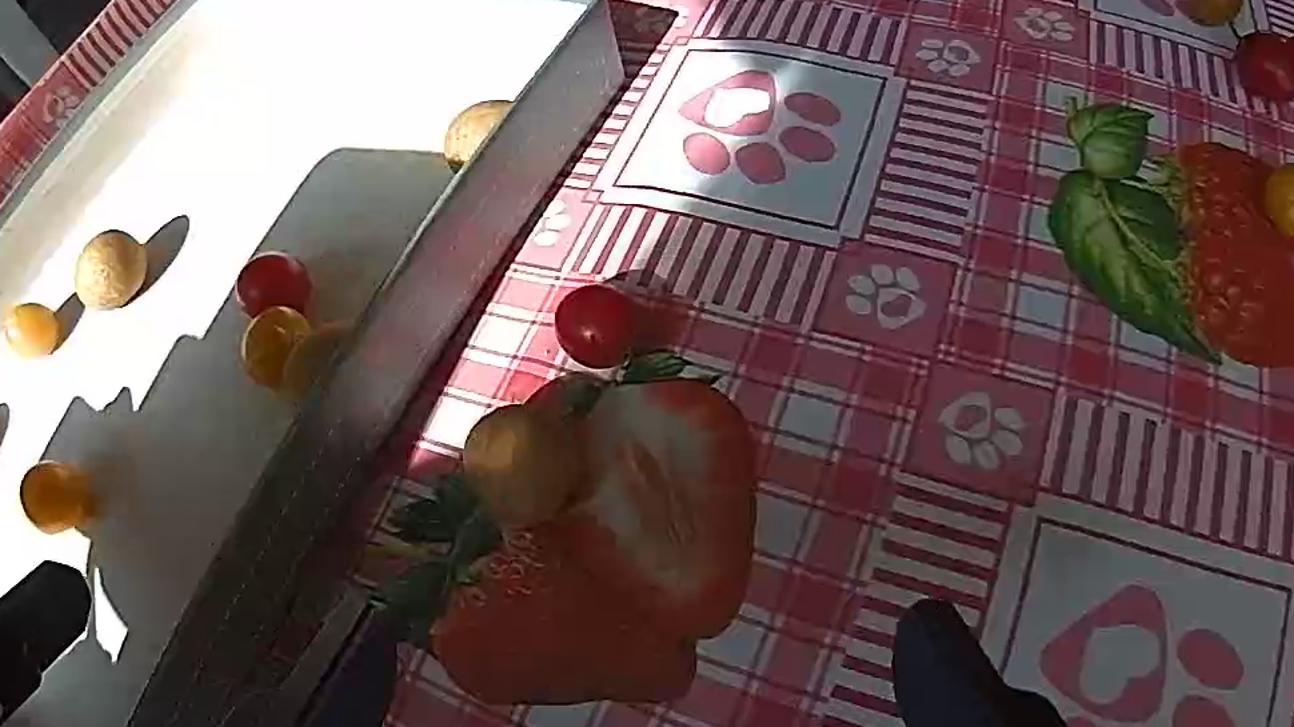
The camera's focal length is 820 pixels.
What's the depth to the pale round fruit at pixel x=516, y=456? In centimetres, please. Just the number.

16.7

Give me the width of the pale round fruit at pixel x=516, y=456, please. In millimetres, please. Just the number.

24

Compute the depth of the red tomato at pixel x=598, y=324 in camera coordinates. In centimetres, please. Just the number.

18.3

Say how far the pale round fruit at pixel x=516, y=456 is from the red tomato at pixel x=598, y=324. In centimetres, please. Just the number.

3.6

